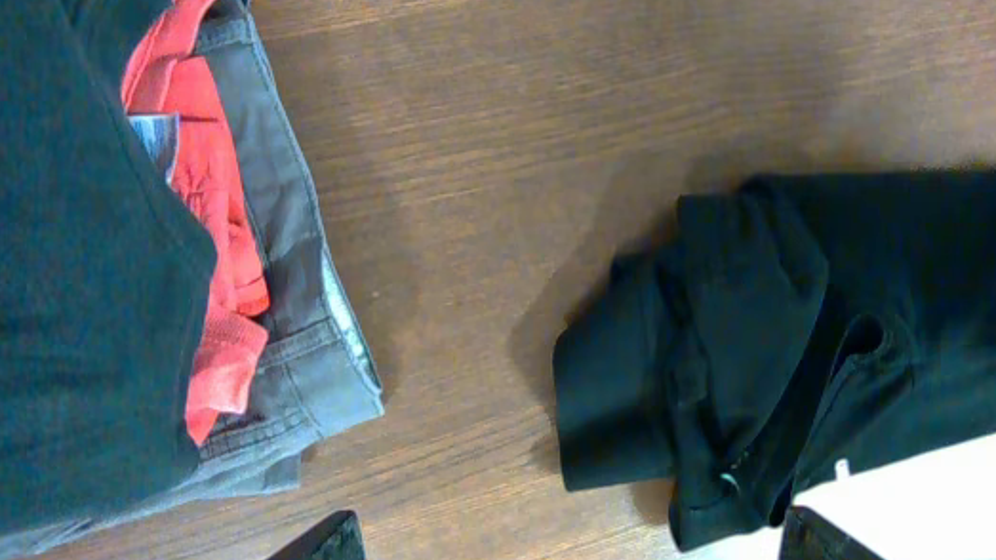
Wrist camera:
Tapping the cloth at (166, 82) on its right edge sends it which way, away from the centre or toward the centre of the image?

Away from the centre.

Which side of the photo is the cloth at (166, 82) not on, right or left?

Right.

